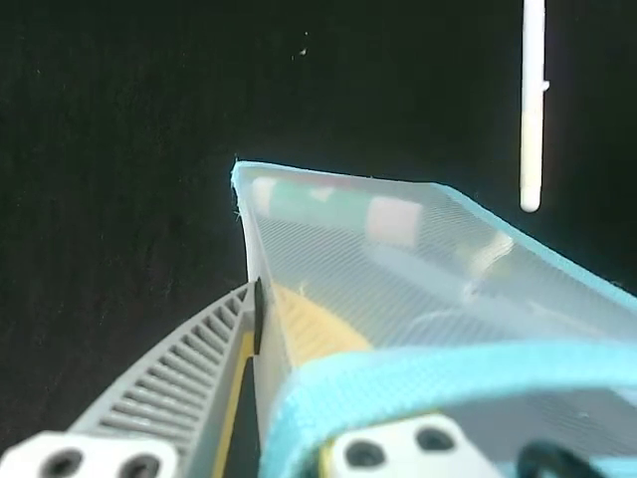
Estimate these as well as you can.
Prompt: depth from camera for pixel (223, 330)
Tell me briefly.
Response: The distance from the camera to pixel (223, 330) is 110 mm.

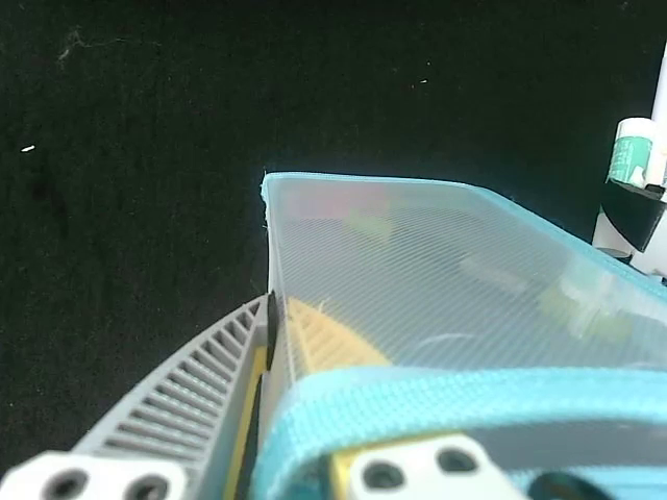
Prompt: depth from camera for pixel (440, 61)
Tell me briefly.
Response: The distance from the camera to pixel (440, 61) is 327 mm.

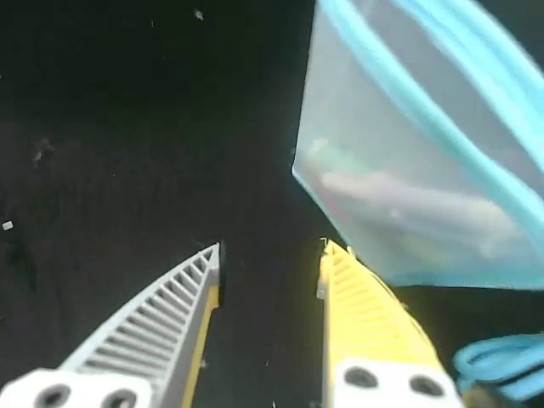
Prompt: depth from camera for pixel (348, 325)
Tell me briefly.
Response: The distance from the camera to pixel (348, 325) is 94 mm.

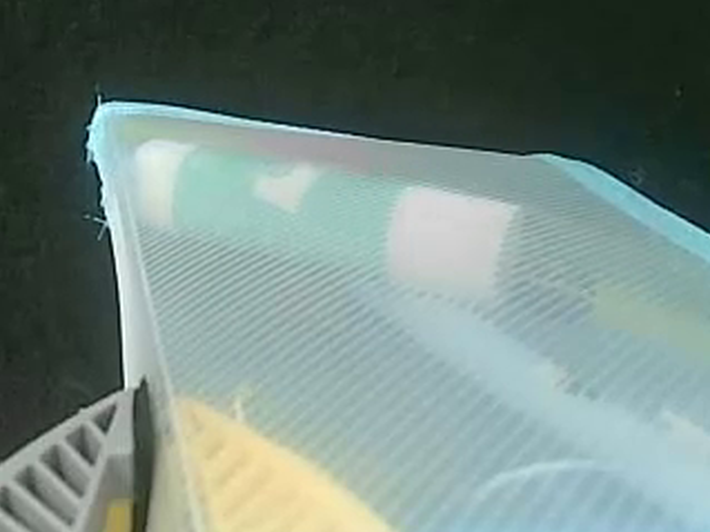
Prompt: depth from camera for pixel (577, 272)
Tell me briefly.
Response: The distance from the camera to pixel (577, 272) is 210 mm.

